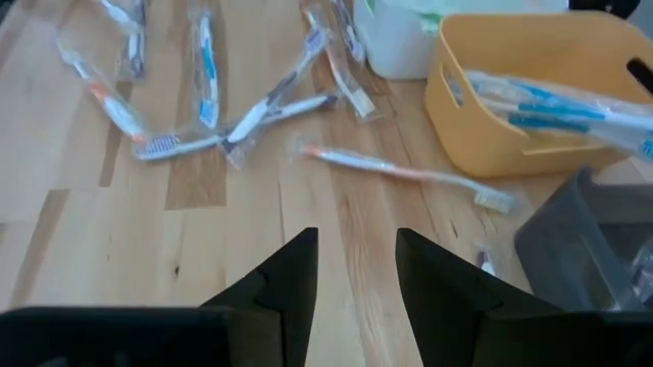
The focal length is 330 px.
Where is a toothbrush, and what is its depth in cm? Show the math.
Position in the image: (493, 199)
Endpoints: (299, 141), (515, 204)
Apparent size = √((515 - 299)² + (204 - 141)²) = 225 px
Physical size ≈ 19.3 cm
Depth = focal length × physical size / apparent size = 330 × 19.3 / 225 = 28.3 cm
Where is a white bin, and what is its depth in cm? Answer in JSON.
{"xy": [398, 23], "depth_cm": 30.6}
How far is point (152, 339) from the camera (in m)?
0.035
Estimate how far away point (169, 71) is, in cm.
33.3
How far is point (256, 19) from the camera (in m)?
0.395
